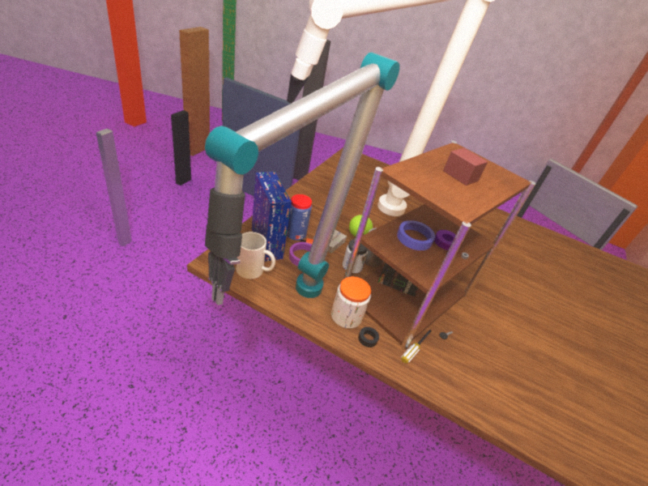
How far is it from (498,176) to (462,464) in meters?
1.21

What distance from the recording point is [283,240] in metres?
1.18

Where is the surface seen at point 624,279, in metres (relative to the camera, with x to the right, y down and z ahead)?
(1.122, 0.134, 1.476)

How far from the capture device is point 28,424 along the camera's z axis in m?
1.41

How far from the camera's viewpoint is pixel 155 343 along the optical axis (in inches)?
68.65

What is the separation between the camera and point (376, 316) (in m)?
1.10

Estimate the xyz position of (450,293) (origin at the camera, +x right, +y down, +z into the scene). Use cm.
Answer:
(39.3, 15.7, 122.8)

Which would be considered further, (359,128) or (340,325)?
(340,325)

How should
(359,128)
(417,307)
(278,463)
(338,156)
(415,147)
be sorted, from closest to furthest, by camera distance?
1. (359,128)
2. (417,307)
3. (415,147)
4. (278,463)
5. (338,156)

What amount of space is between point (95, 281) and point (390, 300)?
1530mm

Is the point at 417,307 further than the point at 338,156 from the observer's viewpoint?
No

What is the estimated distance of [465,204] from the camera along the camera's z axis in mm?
849

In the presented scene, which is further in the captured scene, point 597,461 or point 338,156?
point 338,156

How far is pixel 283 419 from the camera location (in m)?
1.58

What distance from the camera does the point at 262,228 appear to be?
1.18 metres

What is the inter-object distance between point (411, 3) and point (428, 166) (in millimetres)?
478

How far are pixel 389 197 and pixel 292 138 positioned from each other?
3.357ft

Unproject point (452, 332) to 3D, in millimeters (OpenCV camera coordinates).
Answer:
(364, 253, 1121)

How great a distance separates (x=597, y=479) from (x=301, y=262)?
0.84 m

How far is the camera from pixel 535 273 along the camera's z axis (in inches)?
55.38

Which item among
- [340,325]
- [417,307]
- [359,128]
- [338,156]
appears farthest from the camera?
[338,156]

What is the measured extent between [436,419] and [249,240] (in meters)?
1.17

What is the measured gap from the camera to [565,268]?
1461 millimetres
